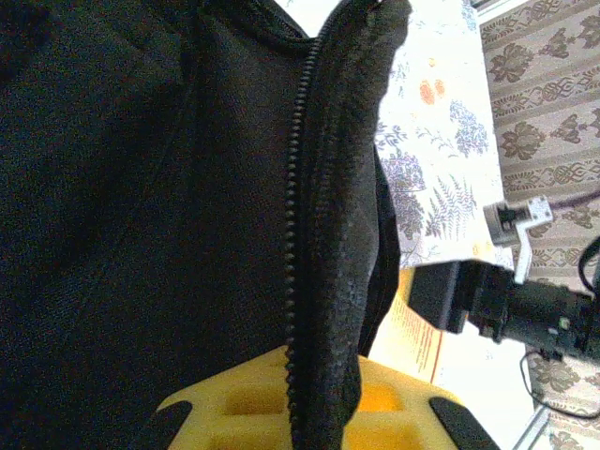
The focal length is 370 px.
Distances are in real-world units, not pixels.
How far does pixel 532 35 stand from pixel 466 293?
0.57m

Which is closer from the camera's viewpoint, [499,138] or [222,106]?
[222,106]

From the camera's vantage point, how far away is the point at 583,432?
0.63m

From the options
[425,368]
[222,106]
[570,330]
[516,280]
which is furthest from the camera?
[425,368]

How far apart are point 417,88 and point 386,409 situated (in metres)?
0.47

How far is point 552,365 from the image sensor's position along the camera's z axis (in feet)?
2.14

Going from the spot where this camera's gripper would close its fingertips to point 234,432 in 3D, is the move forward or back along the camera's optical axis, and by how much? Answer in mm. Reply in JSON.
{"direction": "back", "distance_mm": 35}

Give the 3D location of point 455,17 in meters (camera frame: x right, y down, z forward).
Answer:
(0.237, -0.325, 0.564)

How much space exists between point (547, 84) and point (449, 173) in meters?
0.29

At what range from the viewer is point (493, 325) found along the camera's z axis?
30.1cm

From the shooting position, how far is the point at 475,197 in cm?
55.1

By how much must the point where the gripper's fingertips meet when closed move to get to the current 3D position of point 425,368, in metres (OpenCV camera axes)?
(0.131, 0.122, 0.302)

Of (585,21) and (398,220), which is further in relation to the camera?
(585,21)

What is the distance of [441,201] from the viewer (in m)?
0.48

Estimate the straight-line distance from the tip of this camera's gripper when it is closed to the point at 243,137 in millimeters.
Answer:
147

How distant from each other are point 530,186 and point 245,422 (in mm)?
729

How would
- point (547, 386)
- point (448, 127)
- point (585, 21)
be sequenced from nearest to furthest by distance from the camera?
point (448, 127), point (585, 21), point (547, 386)

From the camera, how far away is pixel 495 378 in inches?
21.35

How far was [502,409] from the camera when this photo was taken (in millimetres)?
550

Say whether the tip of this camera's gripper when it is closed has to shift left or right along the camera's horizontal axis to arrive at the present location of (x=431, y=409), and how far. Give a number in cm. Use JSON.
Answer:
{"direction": "right", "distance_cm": 2.0}

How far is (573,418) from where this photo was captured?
638 millimetres

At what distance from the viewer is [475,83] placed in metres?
0.59

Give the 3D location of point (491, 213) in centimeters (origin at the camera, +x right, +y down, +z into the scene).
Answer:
(17.3, -1.1, 33.4)

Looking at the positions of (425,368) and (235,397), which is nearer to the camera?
(235,397)

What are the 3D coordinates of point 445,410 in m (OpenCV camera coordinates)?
(0.024, 0.031, 0.060)

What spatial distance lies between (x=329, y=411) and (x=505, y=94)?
2.484 feet

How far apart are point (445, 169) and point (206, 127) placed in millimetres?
387
